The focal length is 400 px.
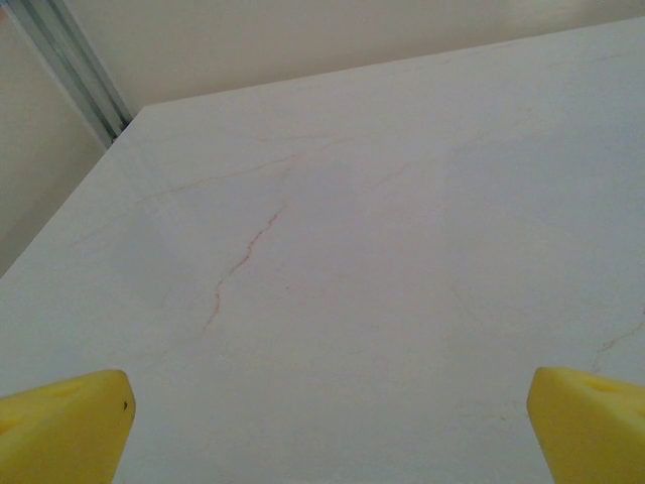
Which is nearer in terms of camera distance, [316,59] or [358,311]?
[358,311]

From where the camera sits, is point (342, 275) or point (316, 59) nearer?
point (342, 275)

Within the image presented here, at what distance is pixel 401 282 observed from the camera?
0.206m

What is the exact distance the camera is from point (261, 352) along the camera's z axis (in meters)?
0.195

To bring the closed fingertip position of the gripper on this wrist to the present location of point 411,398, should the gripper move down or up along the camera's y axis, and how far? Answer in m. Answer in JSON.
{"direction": "down", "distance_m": 0.030}

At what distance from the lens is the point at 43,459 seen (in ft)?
0.221

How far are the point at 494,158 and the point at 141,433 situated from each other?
0.838ft

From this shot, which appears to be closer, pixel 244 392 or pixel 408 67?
pixel 244 392

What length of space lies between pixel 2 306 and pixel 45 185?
18.0 centimetres

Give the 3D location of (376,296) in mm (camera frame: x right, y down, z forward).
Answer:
(27, 28, 204)

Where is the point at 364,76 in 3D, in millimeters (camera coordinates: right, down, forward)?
(41, -165, 394)

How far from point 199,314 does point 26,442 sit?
0.159m

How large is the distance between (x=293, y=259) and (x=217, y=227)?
71 mm

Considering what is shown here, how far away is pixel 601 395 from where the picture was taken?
0.074 metres

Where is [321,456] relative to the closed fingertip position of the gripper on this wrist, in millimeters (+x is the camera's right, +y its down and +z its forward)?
(-2, 50, 62)

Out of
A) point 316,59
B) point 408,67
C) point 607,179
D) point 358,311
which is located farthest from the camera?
point 316,59

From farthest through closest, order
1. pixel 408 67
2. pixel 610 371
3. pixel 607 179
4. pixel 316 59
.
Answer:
pixel 316 59
pixel 408 67
pixel 607 179
pixel 610 371

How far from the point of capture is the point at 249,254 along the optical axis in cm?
24.7

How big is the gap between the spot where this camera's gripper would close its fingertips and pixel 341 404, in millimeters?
82

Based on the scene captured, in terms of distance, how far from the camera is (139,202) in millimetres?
319

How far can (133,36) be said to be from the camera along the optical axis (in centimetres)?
42.6

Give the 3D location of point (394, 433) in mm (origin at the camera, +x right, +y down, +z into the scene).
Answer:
(28, 76, 155)

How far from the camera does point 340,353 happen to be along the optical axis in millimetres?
185

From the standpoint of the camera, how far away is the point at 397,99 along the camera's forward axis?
34.6 cm

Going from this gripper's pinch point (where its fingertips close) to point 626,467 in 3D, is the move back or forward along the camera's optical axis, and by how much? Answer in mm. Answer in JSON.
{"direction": "back", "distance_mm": 29}

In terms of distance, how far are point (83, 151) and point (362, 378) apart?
1.427 ft

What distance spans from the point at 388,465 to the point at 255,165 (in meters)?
0.237
